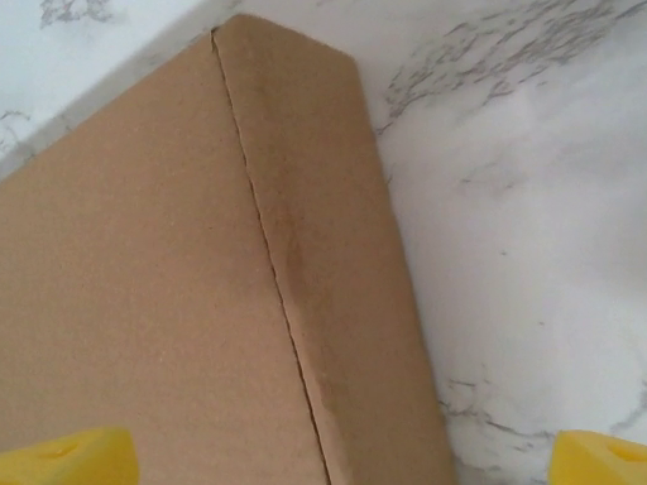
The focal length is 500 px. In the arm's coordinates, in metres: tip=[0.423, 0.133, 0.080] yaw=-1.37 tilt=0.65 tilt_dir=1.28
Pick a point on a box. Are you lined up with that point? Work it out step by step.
Box: at (186, 277)
Going straight down, the gripper lands at: (467, 357)
Gap right in the image ≈ -0.058 m
Gap up in the image ≈ 0.027 m
Image right, in the arm's axes = (cos(yaw), sin(yaw)) = (cos(-1.37), sin(-1.37)) = (0.199, -0.980)
Image up, in the arm's axes = (-sin(yaw), cos(yaw)) = (0.980, 0.199)
Move = gap right × image right + gap up × image up = -0.058 × (0.199, -0.980) + 0.027 × (0.980, 0.199) = (0.015, 0.062) m
Goal = tip + move = (0.423, 0.133) + (0.015, 0.062) = (0.438, 0.195) m
Distance to move = √(0.015² + 0.062²) = 0.064 m
Lined up (within 0.02 m)? 0.064 ≥ 0.02, so no
